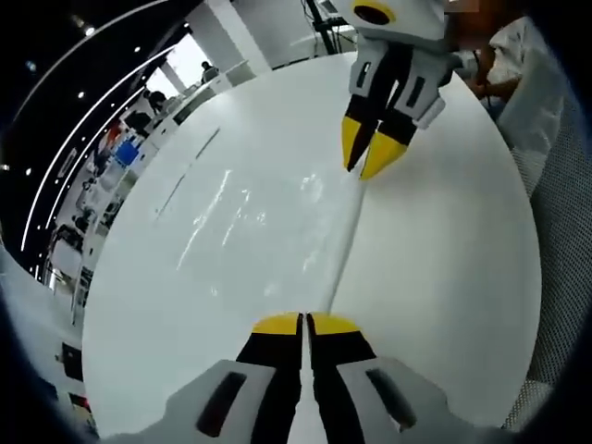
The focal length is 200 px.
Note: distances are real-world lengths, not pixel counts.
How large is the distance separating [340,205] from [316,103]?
0.24 meters

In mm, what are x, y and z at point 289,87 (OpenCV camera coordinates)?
(-29, -354, 421)

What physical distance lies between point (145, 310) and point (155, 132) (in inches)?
93.40

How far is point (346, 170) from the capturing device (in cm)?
20.1

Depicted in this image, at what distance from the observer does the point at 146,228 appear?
0.35 m

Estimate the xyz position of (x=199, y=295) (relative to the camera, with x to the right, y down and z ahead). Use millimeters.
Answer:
(-117, 82, 192)

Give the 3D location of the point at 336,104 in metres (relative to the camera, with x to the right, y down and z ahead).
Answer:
(0.059, -0.200, 0.284)

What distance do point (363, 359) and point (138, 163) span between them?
8.003ft

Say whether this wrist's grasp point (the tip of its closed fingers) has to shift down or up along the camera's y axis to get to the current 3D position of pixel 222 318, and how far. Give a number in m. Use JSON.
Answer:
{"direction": "down", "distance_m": 0.044}

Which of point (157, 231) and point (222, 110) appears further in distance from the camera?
point (222, 110)

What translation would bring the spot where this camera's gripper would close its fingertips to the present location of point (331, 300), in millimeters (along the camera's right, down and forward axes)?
(26, 8, 17)

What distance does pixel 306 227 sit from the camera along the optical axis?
0.18 m

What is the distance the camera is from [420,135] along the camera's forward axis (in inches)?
7.35

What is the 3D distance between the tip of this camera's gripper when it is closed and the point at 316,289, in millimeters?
30

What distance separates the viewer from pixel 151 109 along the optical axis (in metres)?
2.31

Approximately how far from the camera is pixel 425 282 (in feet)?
0.39

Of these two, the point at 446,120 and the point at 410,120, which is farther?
the point at 446,120

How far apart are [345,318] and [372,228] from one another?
0.250 feet

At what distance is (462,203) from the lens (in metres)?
0.13

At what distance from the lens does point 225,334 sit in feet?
0.52

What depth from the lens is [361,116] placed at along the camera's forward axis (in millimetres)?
146

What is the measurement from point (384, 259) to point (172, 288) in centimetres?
25.9

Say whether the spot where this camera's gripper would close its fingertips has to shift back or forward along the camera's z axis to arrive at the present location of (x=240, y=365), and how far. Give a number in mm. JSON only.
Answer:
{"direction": "back", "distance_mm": 69}

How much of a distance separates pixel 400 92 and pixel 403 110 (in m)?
0.01

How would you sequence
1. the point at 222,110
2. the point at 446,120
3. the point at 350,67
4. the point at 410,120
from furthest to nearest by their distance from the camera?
the point at 222,110
the point at 350,67
the point at 446,120
the point at 410,120

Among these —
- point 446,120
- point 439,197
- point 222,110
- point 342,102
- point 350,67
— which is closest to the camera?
point 439,197

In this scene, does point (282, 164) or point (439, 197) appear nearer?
point (439, 197)
